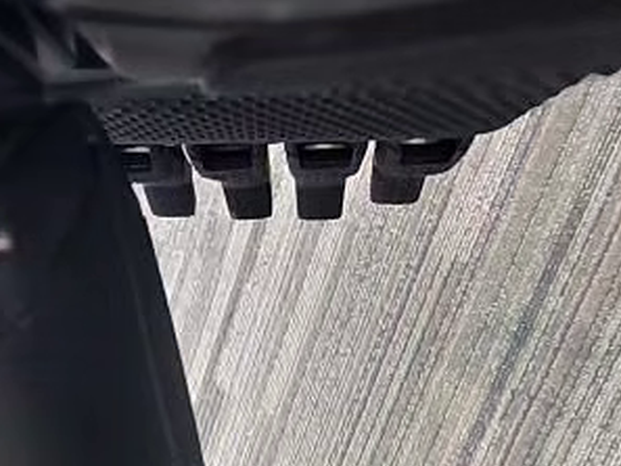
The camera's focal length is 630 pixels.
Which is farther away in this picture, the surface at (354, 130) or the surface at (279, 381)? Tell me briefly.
The surface at (279, 381) lies farther out.
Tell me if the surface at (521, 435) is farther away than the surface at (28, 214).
Yep
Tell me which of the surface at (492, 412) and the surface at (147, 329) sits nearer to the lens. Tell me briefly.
The surface at (147, 329) is closest.
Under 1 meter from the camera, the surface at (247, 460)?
Yep
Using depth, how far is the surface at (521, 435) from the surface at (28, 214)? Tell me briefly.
They're about 0.590 meters apart.
